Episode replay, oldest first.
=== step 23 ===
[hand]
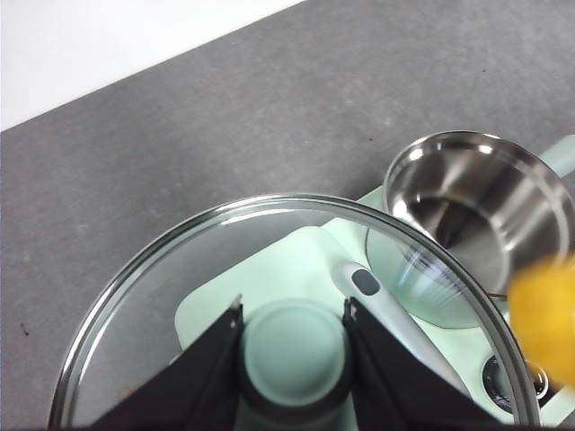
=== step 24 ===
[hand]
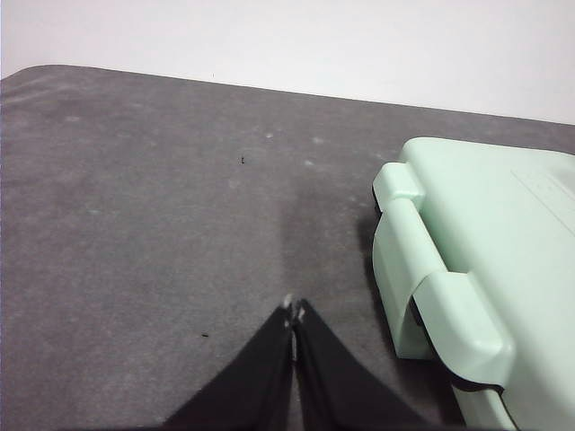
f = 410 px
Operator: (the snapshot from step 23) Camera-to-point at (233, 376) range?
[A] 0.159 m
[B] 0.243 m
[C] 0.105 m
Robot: [C]
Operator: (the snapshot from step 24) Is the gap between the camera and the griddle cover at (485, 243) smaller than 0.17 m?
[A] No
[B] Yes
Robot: [A]
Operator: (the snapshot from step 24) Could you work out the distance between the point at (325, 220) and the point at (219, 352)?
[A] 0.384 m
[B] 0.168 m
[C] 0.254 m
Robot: [B]
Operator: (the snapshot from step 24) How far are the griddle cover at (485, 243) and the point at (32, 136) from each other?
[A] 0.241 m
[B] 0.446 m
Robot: [B]
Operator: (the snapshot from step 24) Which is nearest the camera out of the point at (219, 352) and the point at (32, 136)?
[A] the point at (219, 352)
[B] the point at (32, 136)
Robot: [A]
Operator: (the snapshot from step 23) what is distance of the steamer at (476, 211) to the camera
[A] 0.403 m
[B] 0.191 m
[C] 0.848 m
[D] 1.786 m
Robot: [A]
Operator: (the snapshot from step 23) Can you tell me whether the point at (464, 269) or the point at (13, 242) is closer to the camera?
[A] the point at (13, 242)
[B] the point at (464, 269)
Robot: [B]
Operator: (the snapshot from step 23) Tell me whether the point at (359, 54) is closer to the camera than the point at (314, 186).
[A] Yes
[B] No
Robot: [B]
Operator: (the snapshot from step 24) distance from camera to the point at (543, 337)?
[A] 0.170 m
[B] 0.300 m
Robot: [A]
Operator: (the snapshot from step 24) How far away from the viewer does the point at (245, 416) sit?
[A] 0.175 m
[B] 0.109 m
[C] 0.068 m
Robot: [C]
